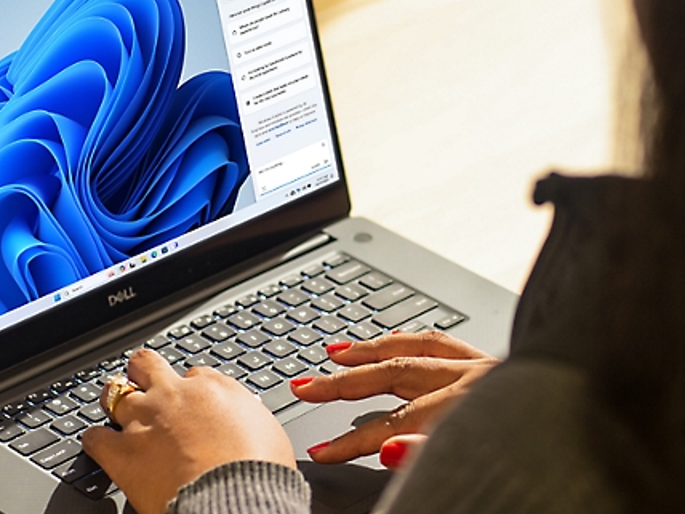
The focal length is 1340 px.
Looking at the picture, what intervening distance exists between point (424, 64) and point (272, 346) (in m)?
0.57

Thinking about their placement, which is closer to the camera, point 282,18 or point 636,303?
point 636,303

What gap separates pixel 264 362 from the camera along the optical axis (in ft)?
3.23

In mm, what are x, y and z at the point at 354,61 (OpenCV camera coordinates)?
(13, -218, 1494)

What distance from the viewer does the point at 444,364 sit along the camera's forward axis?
3.01 ft

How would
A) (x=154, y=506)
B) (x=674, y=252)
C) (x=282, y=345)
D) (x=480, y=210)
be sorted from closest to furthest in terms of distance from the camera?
(x=674, y=252) < (x=154, y=506) < (x=282, y=345) < (x=480, y=210)

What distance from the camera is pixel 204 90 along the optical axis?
1.04 meters

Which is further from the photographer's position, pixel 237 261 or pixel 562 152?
pixel 562 152

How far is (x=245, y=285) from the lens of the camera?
1.08 m

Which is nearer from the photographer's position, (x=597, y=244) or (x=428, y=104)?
(x=597, y=244)

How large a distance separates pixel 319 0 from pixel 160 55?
64 centimetres

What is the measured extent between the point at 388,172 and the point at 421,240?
129 millimetres

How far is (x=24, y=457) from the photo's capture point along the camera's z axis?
34.9 inches

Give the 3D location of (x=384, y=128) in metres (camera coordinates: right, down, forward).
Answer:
(0.04, -0.13, 1.37)

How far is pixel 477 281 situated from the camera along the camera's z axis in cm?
109

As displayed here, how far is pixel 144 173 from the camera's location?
1.02 m

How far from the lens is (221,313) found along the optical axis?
41.2 inches

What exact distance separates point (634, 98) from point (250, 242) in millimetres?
633

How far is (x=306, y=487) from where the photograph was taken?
0.78 m

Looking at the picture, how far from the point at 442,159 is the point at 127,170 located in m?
0.40

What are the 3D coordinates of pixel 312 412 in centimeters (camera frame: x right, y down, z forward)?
(-2, 11, 93)

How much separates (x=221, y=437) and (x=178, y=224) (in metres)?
0.26

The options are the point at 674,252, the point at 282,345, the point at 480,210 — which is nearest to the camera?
the point at 674,252
